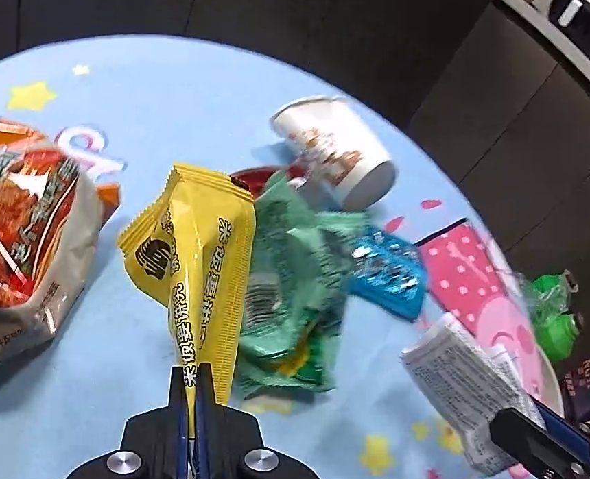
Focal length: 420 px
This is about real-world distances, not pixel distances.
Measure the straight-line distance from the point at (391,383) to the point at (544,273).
1.294 metres
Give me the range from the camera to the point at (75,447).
0.146 metres
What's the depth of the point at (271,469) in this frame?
0.073 metres
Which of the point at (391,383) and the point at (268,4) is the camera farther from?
the point at (268,4)
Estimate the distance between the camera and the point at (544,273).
1.257 metres
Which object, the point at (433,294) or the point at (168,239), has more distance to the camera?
the point at (433,294)
